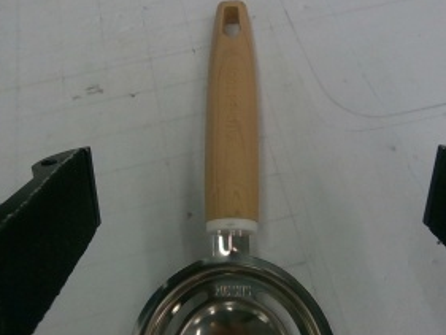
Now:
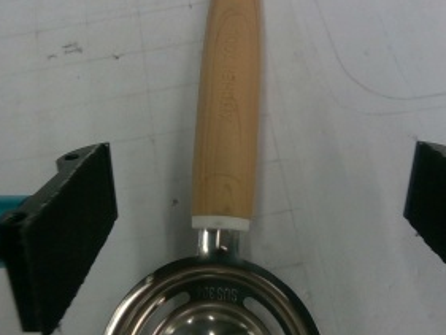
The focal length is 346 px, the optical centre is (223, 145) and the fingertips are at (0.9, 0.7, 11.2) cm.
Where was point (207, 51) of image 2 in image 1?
[211, 85]
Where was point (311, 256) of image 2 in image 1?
[313, 255]
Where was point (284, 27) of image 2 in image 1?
[274, 64]
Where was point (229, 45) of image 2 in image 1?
[230, 78]
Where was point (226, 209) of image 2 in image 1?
[237, 212]
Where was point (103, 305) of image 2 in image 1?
[129, 311]
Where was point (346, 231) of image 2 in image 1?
[342, 231]
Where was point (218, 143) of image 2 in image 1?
[225, 158]
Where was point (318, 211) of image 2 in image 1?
[315, 215]
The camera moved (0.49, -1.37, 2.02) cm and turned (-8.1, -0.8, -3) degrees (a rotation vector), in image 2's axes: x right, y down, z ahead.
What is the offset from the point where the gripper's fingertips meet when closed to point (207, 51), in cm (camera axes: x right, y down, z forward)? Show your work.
Same point in image 1: (211, 85)
Lens distortion: small
Corrected for the turn = (211, 85) rotated by (8.1, 0.8, 3) degrees = (220, 33)
Disparity in y = 33 - 51 = -18 px
Pixels from centre = 33 - 145 = -112 px
Depth = (focal length * move down - pixels from centre * move ahead) / disparity = (346 * (-1.37) - (-112) * 2.02) / (-18) = (-474.02 - (-226.24)) / (-18) = -247.78 / (-18) = 13.8 cm
Right of the camera = (x - centre x) * depth / focal length = (207 - 223) * 13.8 / 346 = -0.6 cm
Down from the camera = (y - centre y) * depth / focal length = (51 - 145) * 13.8 / 346 = -3.7 cm
Offset = (right, down, depth) - fingertips = (-0.6, -3.7, 13.8) - (0.9, 0.7, 11.2) = (-1.5, -4.4, 2.6) cm
Between the fingers? no
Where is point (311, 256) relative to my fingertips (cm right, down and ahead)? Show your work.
Same point in image 1: (313, 255)
Lens distortion: small
Corrected for the turn = (313, 255) rotated by (8.1, 0.8, 3) degrees = (311, 208)
Disparity in y = 208 - 256 = -48 px
Pixels from centre = 208 - 145 = 63 px
Depth = (focal length * move down - pixels from centre * move ahead) / disparity = (346 * (-1.37) - 63 * 2.02) / (-48) = (-474.02 - 127.26) / (-48) = -601.28 / (-48) = 12.5 cm
Right of the camera = (x - centre x) * depth / focal length = (311 - 223) * 12.5 / 346 = 3.2 cm
Down from the camera = (y - centre y) * depth / focal length = (256 - 145) * 12.5 / 346 = 4.0 cm
Offset = (right, down, depth) - fingertips = (3.2, 4.0, 12.5) - (0.9, 0.7, 11.2) = (2.3, 3.3, 1.3) cm
Between the fingers? no
